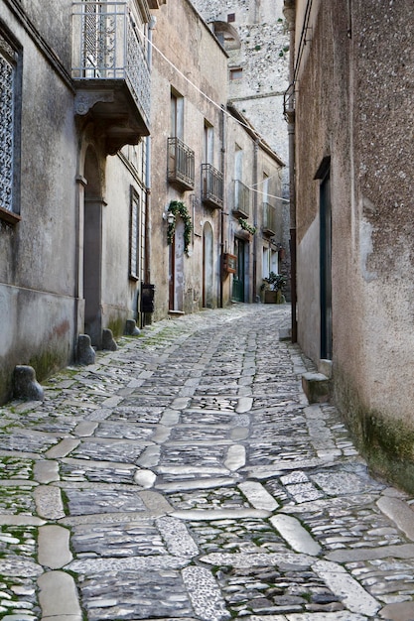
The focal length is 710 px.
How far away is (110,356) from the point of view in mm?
10461

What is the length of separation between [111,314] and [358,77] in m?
7.90

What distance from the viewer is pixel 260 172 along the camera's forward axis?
2712 centimetres

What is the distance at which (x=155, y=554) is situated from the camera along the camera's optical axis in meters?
3.21

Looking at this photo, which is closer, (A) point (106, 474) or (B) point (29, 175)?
(A) point (106, 474)

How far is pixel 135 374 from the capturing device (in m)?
9.22

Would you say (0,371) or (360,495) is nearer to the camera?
(360,495)

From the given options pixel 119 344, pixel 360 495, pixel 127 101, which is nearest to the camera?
pixel 360 495

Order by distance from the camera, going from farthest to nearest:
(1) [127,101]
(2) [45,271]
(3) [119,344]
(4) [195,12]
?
(4) [195,12], (3) [119,344], (1) [127,101], (2) [45,271]

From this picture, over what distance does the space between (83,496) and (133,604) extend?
1.51 metres

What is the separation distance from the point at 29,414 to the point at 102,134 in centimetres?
588

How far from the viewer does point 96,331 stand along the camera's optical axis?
11117mm

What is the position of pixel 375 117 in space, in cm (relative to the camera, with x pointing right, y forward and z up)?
(105, 442, 120)

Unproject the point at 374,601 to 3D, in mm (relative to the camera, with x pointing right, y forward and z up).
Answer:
(648, 2740, -1126)

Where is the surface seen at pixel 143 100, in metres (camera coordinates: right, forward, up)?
(-1.03, 11.47, 3.40)

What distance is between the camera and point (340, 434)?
17.9 feet

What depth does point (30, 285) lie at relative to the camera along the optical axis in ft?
24.8

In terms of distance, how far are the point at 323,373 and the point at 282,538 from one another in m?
3.90

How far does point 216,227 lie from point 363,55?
17.8m

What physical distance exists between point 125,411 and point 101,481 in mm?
2443

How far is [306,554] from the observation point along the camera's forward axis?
10.7ft

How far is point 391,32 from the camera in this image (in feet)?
14.1

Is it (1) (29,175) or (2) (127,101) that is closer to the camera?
(1) (29,175)
